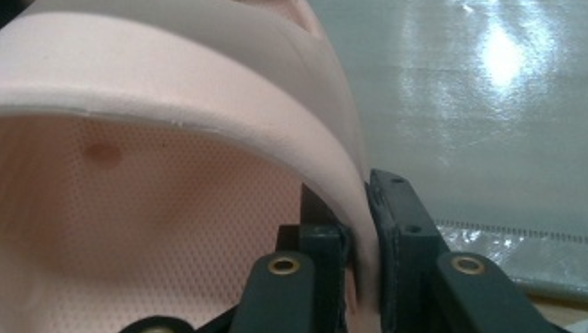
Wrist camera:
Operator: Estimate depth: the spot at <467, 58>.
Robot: The spot at <467, 58> is at a depth of 243 mm.
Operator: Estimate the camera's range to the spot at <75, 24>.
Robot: Seen from the camera, the spot at <75, 24> lies at a depth of 73 mm.
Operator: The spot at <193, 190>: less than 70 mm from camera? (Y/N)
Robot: N.
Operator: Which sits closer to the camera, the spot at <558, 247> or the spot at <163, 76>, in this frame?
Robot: Of the spot at <558, 247> and the spot at <163, 76>, the one in front from the camera's view is the spot at <163, 76>.
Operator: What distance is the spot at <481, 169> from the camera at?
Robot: Seen from the camera, the spot at <481, 169> lies at a depth of 192 mm.
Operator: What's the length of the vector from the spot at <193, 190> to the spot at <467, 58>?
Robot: The actual distance between the spot at <193, 190> and the spot at <467, 58> is close to 200 mm.
